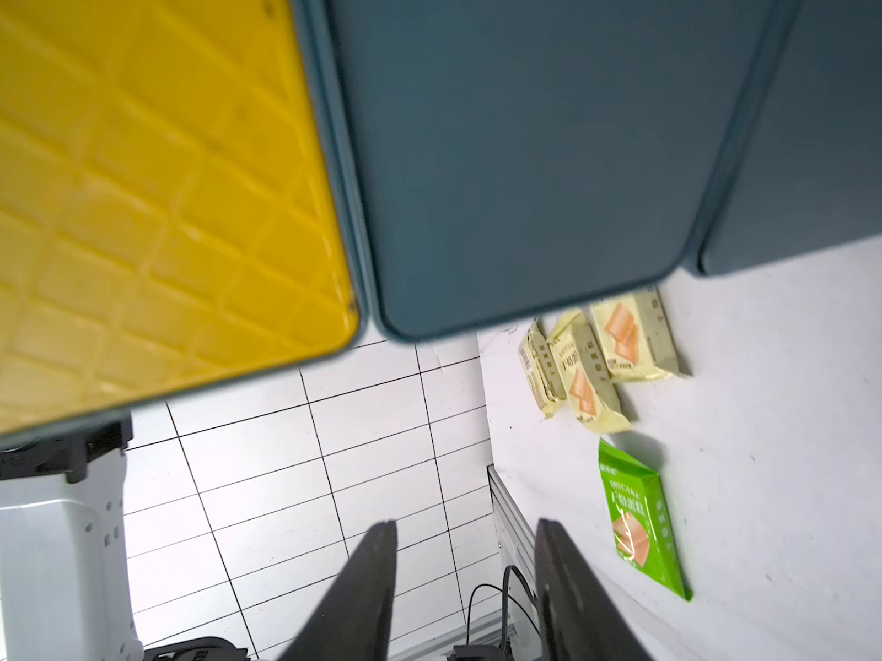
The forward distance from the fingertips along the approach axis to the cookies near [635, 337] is 11.9 centimeters.
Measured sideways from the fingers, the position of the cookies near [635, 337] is 9.0 centimeters to the right.
